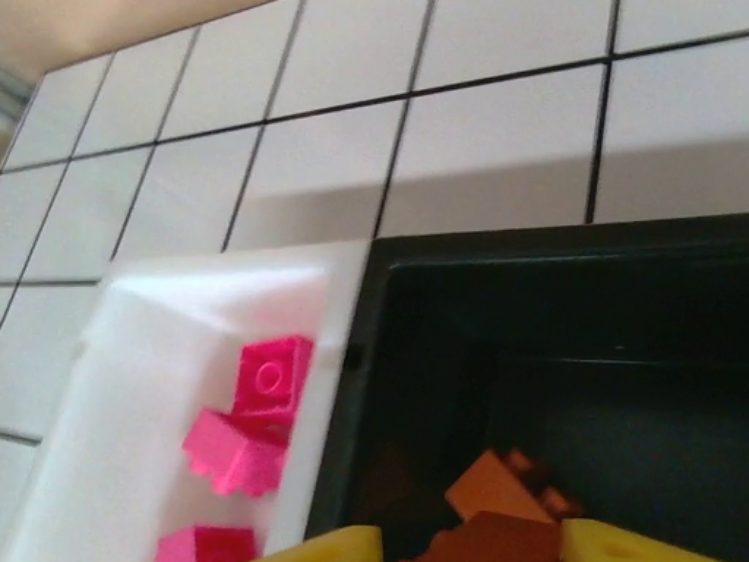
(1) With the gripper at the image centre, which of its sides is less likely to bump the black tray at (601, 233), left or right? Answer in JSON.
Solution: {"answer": "left"}
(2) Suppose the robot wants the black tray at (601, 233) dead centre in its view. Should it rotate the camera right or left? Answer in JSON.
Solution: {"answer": "right"}
